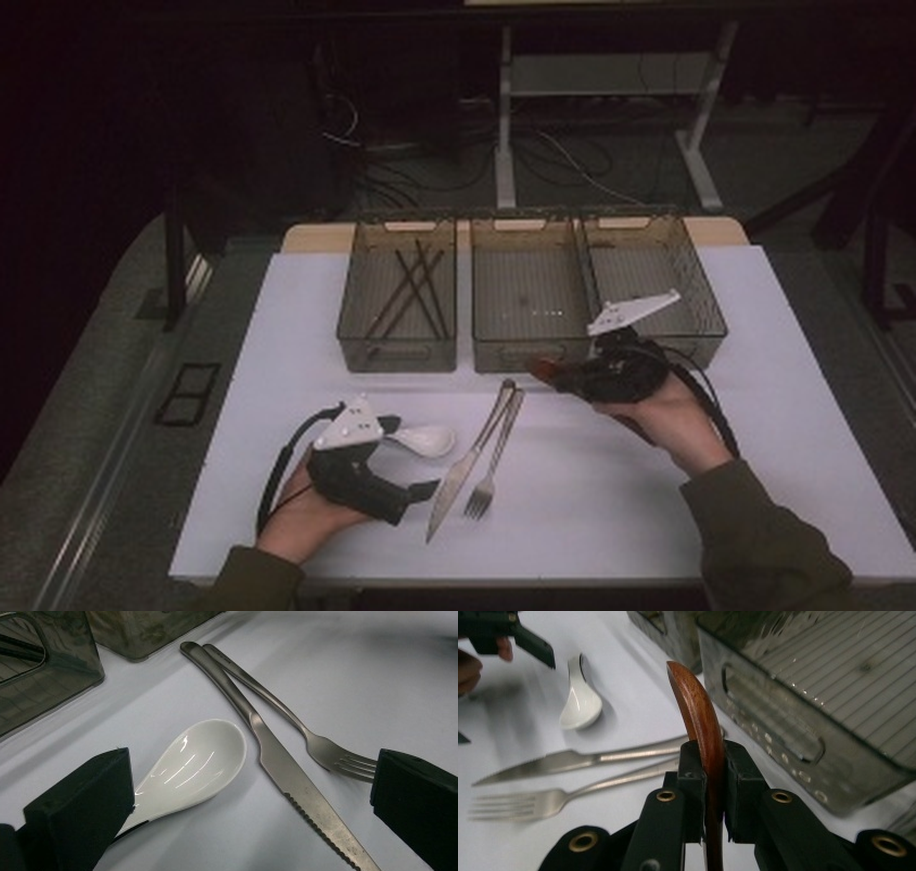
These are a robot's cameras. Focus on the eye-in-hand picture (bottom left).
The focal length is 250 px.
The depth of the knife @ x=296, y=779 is 0.148 meters.
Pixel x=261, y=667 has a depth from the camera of 0.221 meters.
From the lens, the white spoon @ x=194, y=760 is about 0.138 meters away.
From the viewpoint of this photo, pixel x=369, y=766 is 0.156 meters away.
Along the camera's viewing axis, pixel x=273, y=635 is 0.261 meters out.
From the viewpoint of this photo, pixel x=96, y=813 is 0.065 meters away.
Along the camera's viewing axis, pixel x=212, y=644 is 0.237 meters out.
